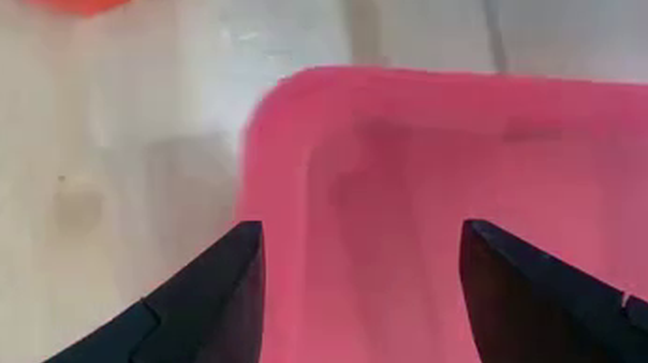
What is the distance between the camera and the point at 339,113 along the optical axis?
19.5 cm

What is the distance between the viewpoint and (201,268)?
0.278 feet

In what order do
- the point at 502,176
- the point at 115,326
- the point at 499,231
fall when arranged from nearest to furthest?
the point at 115,326, the point at 499,231, the point at 502,176

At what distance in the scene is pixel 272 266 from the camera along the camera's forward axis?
0.200 meters

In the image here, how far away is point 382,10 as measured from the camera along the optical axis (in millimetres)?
192

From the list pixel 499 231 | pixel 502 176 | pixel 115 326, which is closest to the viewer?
pixel 115 326

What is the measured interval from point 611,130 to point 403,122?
0.214 feet

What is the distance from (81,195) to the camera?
20.3 centimetres

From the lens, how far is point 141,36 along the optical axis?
19.6cm

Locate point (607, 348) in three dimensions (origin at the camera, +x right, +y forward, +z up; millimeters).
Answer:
(30, 64, -17)

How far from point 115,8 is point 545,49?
0.455 feet

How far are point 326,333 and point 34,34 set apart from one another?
137 mm

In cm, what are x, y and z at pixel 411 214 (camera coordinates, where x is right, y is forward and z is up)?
(2.8, 19.7, -1.0)

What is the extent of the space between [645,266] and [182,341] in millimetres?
175

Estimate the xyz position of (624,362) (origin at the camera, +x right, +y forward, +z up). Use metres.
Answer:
(0.030, 0.062, -0.018)

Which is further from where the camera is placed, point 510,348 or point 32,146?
point 32,146

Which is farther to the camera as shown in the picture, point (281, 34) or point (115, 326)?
point (281, 34)

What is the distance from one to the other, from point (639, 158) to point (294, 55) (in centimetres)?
11.4

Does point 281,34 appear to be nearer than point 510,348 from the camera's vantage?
No

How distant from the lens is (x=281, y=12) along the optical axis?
0.637ft

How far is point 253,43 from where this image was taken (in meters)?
0.196

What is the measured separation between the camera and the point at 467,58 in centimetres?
19.2

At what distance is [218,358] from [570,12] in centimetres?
16.5
